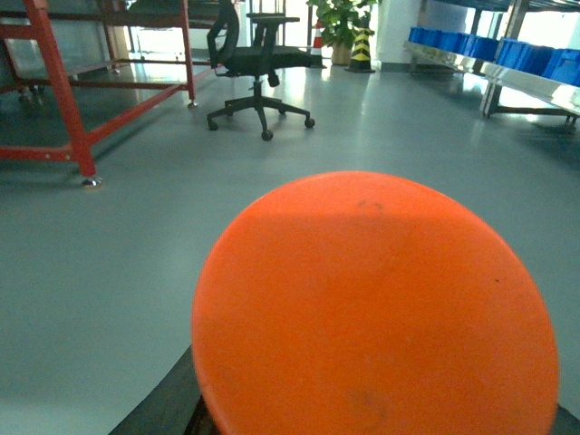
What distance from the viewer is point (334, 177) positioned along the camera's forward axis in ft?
0.26

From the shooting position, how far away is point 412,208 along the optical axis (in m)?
0.07

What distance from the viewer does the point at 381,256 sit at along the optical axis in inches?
2.77

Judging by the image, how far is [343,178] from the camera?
0.08 m

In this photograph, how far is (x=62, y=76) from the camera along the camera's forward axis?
1.28 m

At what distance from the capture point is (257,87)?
222.8 cm

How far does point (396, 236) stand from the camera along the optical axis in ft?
0.23

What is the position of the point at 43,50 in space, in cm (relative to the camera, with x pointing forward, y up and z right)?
(122.7, 59.3, -84.9)

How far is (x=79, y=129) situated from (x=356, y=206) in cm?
160.4

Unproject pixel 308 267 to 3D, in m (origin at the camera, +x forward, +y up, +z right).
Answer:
(0.072, -0.008, 0.002)

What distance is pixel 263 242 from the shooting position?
75mm

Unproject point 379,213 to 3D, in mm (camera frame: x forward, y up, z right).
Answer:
(73, 3, 17)

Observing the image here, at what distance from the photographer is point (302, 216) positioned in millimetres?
76
